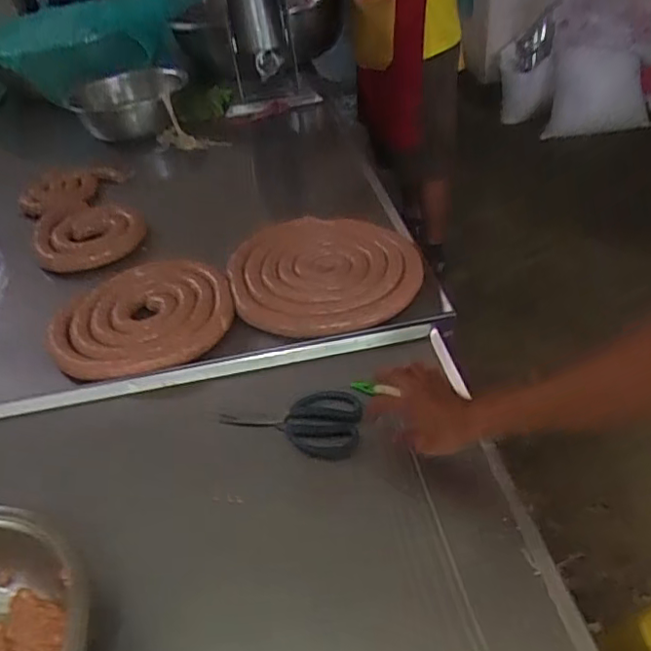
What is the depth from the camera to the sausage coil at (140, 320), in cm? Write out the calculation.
Opposite edges: (47, 345), (233, 299)
True span across the view ≈ 31.8 cm
Span in pixels = sqrt((233 - 47)^2 + (345 - 299)^2) = 192 px
Focal length ≈ 590 px
Distance from the camera = focal length * true span / span in pixels = 590 * 31.8 / 192 = 97.7 cm
